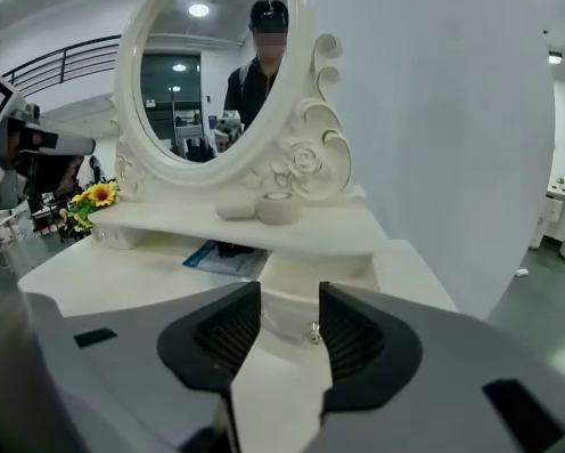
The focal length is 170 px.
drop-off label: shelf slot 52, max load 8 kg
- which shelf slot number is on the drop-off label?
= shelf slot 52
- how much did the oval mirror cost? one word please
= unknown
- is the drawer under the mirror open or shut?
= the drawer is open.
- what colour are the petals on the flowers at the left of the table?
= they're yellow.
- What distance separates the raised shelf at <305, 236> from the camera, in cm?
= 24.2
- Let me know the depth of the surface at <294, 228>. In cm, please.
= 26.2
